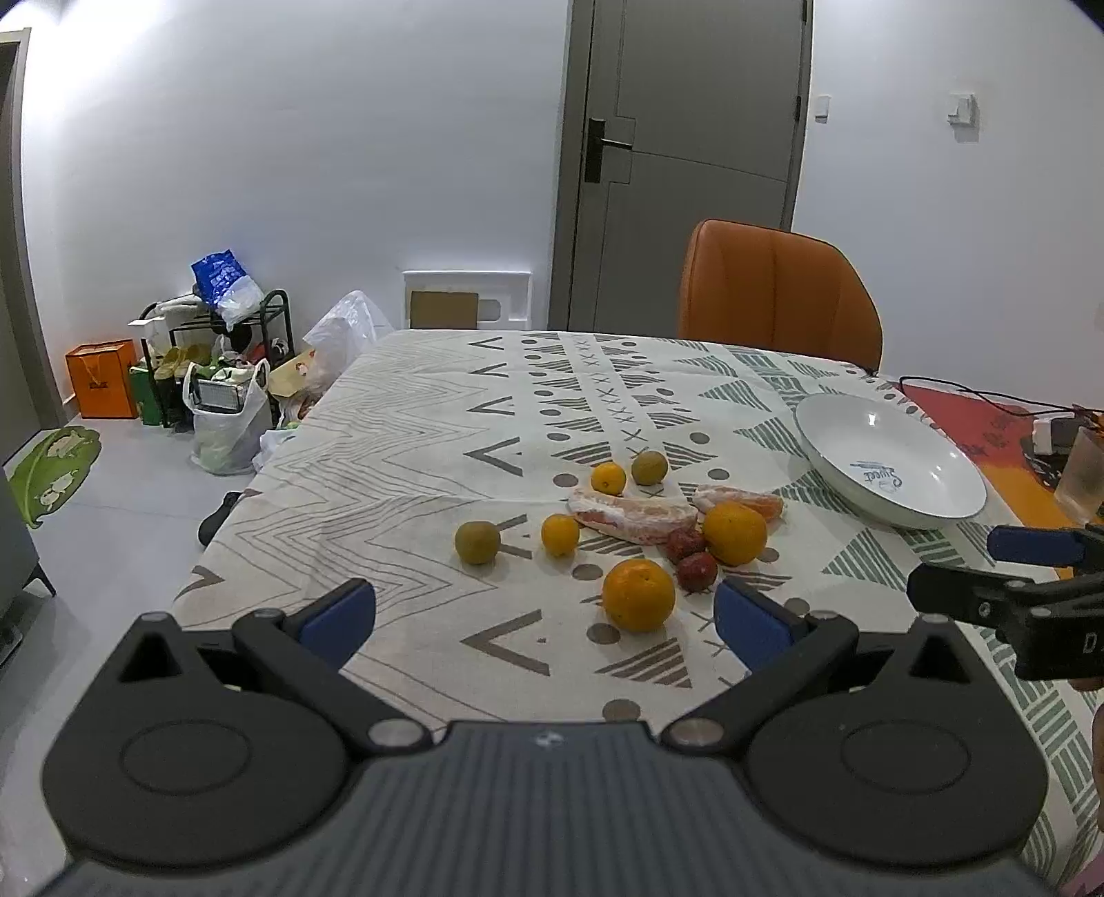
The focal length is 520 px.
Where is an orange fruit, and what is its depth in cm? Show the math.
Position in the image: (638, 590)
Endpoints: (638, 559), (638, 632)
Size in the image = 632 - 559 = 73 px
Physical size ≈ 3.8 cm
Depth = focal length × physical size / size in the image = 520 × 3.8 / 73 = 27.1 cm
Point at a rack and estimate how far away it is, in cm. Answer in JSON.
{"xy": [205, 319], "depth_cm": 157.6}
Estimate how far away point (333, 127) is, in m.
1.38
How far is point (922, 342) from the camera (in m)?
1.04
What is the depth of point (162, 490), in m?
1.40
